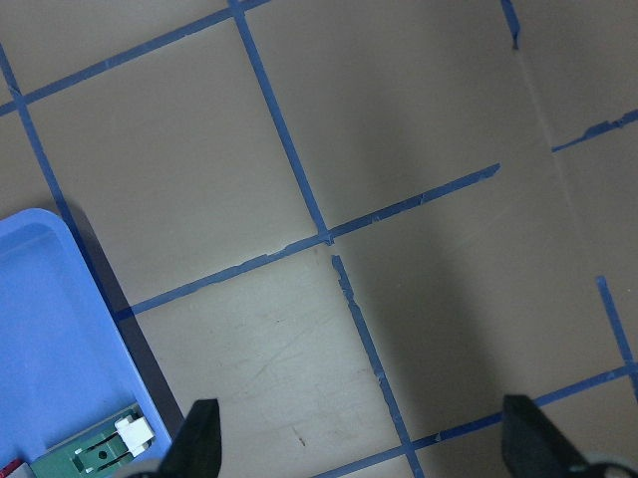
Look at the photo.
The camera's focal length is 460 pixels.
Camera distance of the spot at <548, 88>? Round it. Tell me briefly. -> Somewhere near 18 in.
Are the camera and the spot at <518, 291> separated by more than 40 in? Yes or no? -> no
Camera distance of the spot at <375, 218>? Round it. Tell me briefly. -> It's 18 in away.
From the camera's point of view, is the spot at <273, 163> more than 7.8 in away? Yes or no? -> yes
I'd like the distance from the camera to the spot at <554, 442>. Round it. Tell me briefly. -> It's 5 in away.
